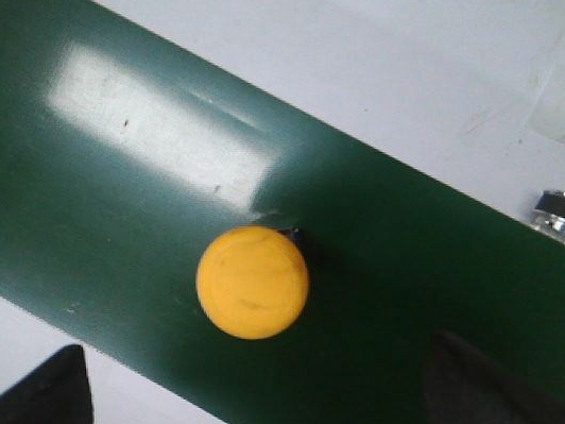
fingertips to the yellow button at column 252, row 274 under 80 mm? Yes
